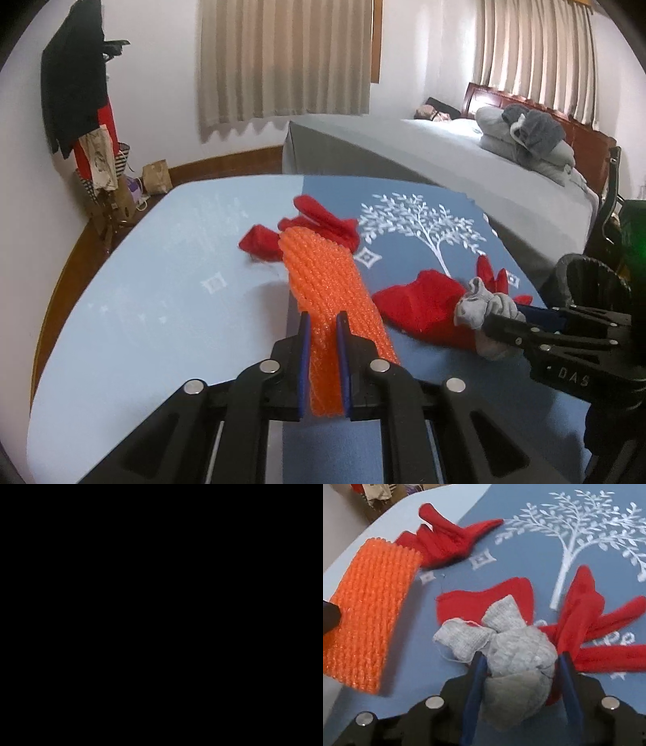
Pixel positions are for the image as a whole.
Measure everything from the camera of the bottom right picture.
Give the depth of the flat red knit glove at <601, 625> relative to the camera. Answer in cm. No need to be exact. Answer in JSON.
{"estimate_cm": 14}
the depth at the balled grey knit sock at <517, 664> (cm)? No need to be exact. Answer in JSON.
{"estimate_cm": 11}
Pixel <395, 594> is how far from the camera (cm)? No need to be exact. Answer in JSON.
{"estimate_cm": 18}
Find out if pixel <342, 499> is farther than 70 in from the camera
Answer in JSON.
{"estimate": false}
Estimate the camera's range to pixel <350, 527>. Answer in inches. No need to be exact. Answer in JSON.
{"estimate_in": 54}
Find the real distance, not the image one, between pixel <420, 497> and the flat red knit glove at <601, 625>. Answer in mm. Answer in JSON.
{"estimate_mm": 471}
